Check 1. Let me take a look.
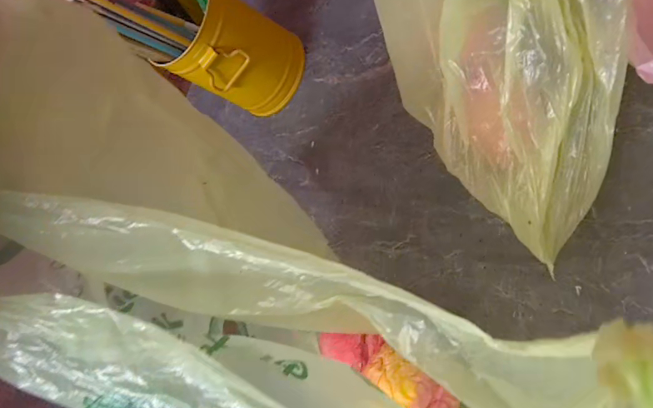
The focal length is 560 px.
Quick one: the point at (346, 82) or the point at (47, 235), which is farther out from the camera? point at (346, 82)
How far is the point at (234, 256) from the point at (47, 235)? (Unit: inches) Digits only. 2.6
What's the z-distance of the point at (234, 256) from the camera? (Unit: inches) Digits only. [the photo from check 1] 9.3
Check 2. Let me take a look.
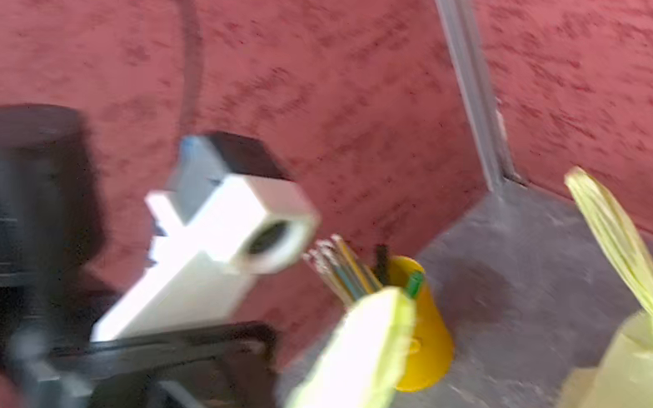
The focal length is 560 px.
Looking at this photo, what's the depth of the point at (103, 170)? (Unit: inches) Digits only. 25.9
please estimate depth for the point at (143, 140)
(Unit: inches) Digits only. 26.1
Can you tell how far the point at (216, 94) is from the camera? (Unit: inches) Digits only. 26.8
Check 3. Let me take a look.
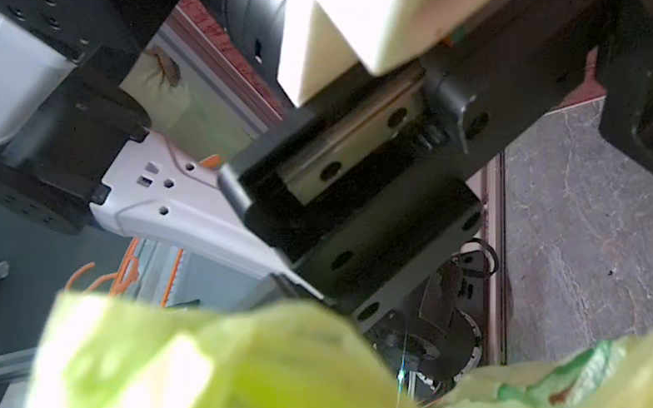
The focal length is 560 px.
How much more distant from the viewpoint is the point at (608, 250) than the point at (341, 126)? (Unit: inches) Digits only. 13.6
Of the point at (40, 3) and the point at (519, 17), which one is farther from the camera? point at (40, 3)
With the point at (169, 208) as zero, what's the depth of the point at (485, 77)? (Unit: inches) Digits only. -11.3
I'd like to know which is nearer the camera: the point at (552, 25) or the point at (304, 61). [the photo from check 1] point at (552, 25)
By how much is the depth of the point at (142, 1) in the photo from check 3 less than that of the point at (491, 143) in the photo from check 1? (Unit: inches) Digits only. 4.8
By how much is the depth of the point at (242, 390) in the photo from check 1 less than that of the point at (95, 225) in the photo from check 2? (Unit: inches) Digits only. 2.2
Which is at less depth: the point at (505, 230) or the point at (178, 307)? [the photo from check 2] point at (178, 307)
